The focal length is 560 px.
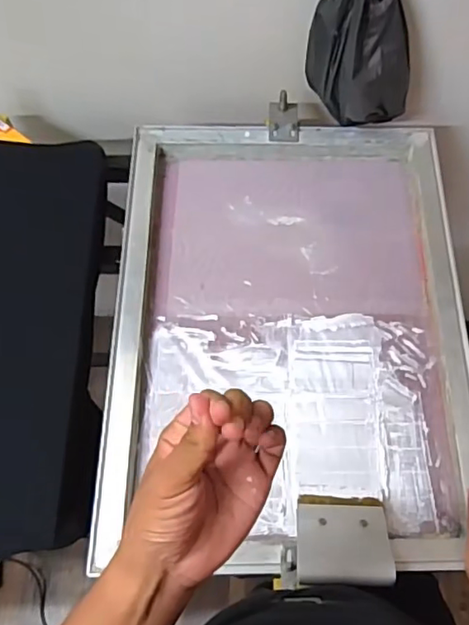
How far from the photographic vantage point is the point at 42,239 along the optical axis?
78.7 centimetres

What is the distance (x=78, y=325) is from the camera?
78.2 centimetres

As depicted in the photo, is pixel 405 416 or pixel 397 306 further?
pixel 397 306

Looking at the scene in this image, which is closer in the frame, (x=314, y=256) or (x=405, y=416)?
(x=405, y=416)

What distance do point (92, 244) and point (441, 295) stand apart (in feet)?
1.672

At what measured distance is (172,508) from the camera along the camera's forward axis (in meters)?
0.340

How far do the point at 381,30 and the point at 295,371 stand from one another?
0.486 metres

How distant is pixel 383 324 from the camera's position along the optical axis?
2.502 feet

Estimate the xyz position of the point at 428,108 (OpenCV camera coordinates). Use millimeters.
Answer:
(350, -359, 1042)

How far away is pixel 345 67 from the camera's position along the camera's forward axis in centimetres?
84.6

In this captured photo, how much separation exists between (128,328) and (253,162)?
13.65 inches

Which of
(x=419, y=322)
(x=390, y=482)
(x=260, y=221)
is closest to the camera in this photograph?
(x=390, y=482)

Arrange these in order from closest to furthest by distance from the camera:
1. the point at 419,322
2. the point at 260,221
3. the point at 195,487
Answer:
the point at 195,487 < the point at 419,322 < the point at 260,221

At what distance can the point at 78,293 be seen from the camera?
79.3 cm

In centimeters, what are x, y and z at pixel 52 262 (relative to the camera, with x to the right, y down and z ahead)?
(-23.4, -6.1, 77.6)

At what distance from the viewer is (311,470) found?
0.663 m

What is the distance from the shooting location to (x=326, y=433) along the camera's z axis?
69.0 cm

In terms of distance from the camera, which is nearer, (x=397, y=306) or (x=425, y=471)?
(x=425, y=471)

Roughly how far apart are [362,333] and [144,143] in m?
0.447

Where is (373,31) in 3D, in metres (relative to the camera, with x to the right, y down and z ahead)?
(0.195, -0.379, 0.820)

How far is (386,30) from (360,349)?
444 millimetres

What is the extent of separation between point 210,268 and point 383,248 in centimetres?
25.2

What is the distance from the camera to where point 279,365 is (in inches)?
29.13
